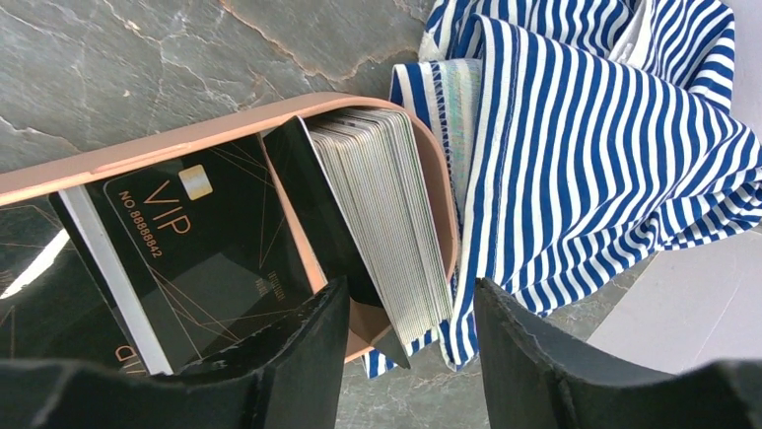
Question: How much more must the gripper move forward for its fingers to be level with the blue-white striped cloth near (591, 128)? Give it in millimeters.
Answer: Roughly 91 millimeters

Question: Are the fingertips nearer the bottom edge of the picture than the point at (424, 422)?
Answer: Nope

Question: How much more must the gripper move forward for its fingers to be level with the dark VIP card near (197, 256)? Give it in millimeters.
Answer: Roughly 12 millimeters

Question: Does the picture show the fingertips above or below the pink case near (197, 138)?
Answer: Below

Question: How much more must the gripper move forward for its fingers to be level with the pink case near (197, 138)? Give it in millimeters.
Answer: Roughly 20 millimeters

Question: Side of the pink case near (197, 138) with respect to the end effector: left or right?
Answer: Left

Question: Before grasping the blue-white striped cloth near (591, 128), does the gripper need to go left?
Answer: Nope

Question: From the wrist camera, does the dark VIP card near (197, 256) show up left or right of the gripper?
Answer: Left

